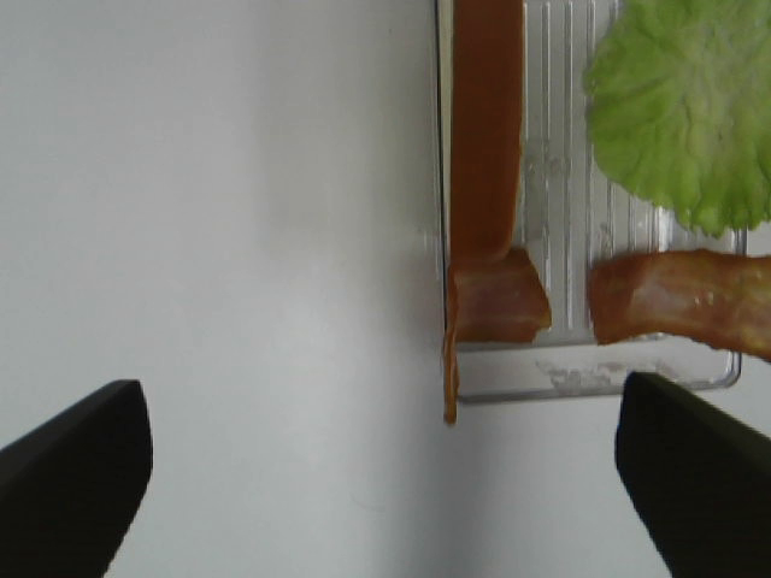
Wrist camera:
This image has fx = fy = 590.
Prompt: In the image, to point at the lettuce @ (687,108), up or down for the end effector?
Response: up

Prompt: Going 0.4 metres along the direction the fingers point: short of the lettuce @ (687,108) still?
Response: no

Prompt: Work out how far left or right the lettuce @ (687,108) is from the claw. Measure in metres.
Response: right by 0.141 metres

Prompt: I need to center on the bacon @ (500,311). Shift left or right?
Response: right

Prompt: Report the distance the bacon @ (500,311) lies ahead of the fingertips along the gripper's heading. Measure in metres.
Response: 0.176 metres

